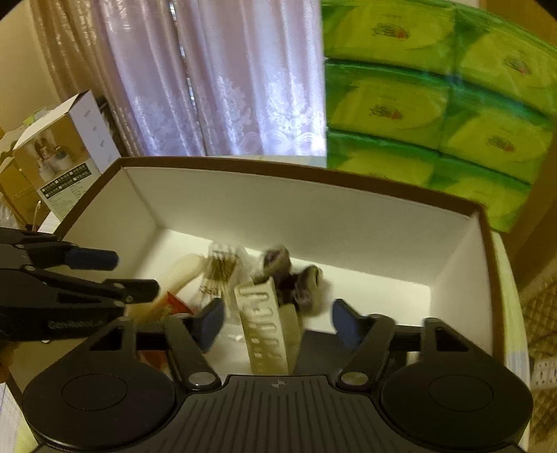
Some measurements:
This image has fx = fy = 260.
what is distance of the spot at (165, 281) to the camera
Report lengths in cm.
26.7 centimetres
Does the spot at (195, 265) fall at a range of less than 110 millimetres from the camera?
no
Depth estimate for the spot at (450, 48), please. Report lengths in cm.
14.6 centimetres
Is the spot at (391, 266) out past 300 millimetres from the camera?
no
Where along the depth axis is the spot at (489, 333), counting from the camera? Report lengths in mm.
99 millimetres
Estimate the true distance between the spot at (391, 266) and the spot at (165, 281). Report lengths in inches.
9.2 inches
